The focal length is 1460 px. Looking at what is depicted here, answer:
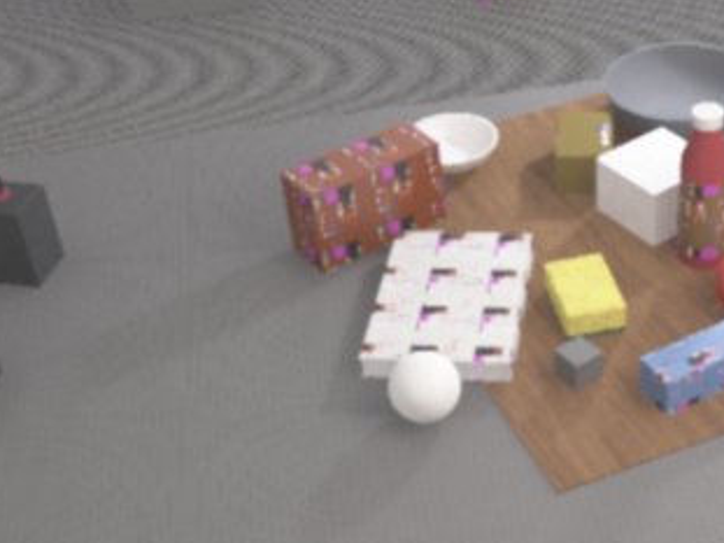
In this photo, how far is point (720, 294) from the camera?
1.40 m

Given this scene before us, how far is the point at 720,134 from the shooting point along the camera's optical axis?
140.4 cm

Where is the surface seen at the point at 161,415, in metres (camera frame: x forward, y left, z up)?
(1.399, 0.187, -0.136)

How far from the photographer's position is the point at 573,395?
1.35 meters

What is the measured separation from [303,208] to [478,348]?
25.6cm

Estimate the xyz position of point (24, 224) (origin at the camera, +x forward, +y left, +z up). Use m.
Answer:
(1.551, 0.344, 0.047)

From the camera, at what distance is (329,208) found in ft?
4.96

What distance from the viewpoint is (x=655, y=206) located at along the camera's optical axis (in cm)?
149.2

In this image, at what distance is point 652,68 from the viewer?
68.92 inches

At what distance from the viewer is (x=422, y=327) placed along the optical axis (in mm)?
1420

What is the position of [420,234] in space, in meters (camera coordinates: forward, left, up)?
(1.548, -0.062, 0.039)

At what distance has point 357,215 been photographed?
1.53m

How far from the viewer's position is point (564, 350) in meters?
1.35
